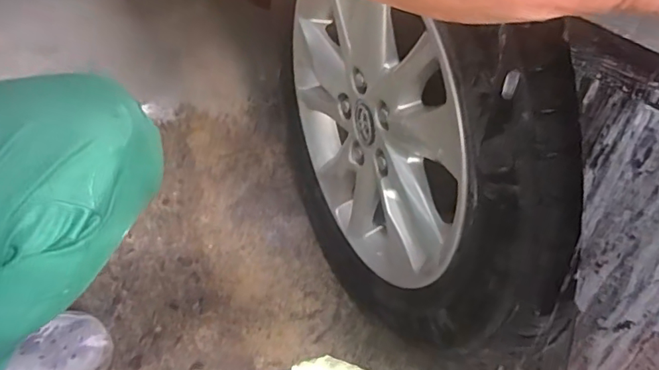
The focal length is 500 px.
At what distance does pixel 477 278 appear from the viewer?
0.468 m

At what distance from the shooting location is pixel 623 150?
238 millimetres

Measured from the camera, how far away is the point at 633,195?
239 mm

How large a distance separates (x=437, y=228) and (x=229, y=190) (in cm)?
52.9

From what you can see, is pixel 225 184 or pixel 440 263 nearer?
pixel 440 263

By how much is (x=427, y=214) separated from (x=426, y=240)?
0.037 m

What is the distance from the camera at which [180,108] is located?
1.196 m

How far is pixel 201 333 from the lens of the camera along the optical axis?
0.749 meters

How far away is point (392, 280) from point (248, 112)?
0.629 m

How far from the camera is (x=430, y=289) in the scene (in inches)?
22.66

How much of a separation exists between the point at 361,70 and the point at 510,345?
1.166 feet

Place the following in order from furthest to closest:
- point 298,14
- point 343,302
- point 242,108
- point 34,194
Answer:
point 242,108 > point 343,302 > point 298,14 > point 34,194

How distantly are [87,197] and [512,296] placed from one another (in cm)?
37.2

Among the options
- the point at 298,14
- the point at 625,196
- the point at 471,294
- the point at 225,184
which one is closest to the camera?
the point at 625,196

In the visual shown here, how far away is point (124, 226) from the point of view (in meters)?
0.470

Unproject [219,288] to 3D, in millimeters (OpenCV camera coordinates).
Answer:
(-181, 172, 815)

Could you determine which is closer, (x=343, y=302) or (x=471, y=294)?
(x=471, y=294)

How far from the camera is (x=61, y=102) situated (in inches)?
16.88

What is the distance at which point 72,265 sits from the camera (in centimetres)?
44.2

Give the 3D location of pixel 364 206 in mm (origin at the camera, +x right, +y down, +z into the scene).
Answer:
(53, 34, 757)

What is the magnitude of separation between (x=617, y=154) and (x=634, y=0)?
0.253 ft

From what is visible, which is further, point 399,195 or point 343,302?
point 343,302

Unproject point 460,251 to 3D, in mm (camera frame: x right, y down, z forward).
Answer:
(129, 66, 489)
